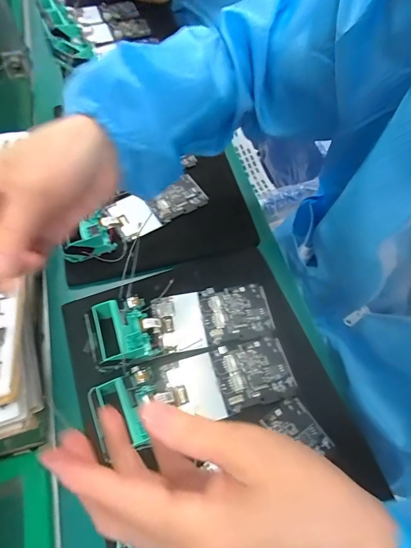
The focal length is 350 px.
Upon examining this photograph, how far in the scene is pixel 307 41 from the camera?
0.914ft

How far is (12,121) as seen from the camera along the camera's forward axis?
613mm

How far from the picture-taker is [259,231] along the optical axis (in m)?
0.520

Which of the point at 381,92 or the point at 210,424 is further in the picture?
the point at 381,92

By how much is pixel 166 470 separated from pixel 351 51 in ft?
1.000

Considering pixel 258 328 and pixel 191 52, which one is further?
pixel 258 328

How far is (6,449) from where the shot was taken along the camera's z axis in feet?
1.071

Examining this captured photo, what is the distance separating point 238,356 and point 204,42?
0.298 m

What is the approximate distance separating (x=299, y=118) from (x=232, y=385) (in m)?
0.270

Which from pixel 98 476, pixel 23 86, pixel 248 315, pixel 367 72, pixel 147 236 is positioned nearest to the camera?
pixel 98 476

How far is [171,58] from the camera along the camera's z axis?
260 millimetres

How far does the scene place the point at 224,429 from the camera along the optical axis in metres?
0.179

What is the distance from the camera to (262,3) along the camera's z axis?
11.61 inches

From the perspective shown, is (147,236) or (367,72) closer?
(367,72)

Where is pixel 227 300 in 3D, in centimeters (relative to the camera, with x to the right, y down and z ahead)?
(2.5, 3.0, 40.3)

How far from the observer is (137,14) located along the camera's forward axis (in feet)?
2.302

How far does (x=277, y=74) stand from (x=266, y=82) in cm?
1.2

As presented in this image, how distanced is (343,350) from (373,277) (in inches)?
5.10

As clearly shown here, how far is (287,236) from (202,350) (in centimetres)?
19.9

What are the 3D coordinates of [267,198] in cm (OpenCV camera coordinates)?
(12.3, -15.0, 68.5)

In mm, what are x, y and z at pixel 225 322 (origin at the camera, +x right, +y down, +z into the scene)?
(22, 55, 388)

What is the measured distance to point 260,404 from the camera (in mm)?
346

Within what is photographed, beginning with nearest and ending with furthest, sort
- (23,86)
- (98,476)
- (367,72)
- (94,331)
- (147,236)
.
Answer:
(98,476), (367,72), (94,331), (147,236), (23,86)
